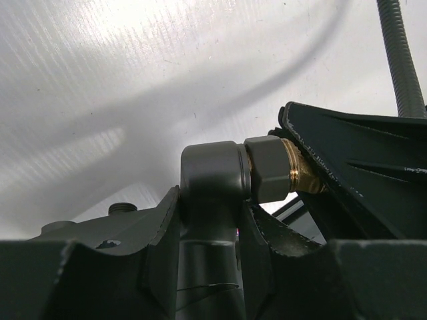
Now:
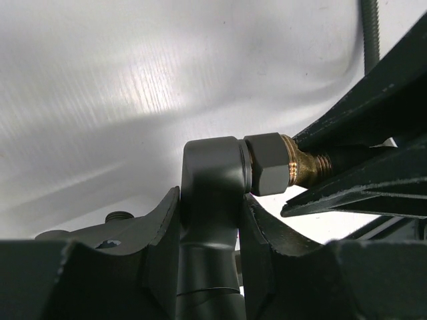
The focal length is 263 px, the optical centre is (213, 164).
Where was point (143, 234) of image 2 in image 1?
on the gripper
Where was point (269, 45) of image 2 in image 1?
out of view
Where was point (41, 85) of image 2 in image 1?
out of view
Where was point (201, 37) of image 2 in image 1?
out of view
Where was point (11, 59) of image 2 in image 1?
out of view
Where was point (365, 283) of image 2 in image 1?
on the gripper
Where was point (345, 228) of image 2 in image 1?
hidden
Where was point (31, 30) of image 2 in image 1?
out of view
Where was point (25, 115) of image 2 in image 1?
out of view
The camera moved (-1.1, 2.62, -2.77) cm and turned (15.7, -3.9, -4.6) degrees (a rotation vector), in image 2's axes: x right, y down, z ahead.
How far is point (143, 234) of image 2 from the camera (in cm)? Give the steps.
Match in image 1: it moves with the camera, so can't triangulate
Estimated depth ≈ 8.4 cm
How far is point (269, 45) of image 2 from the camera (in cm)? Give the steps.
Match in image 1: out of view, so can't triangulate
Estimated depth ≈ 22.6 cm
